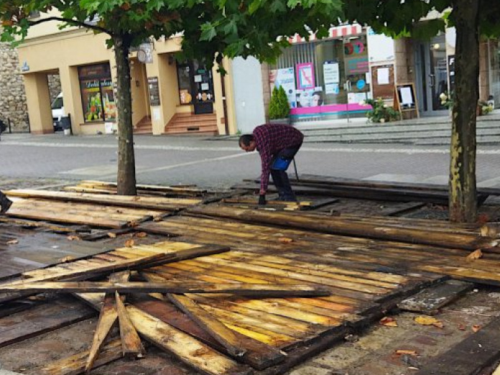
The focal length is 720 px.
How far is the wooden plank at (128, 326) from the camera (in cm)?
448.4
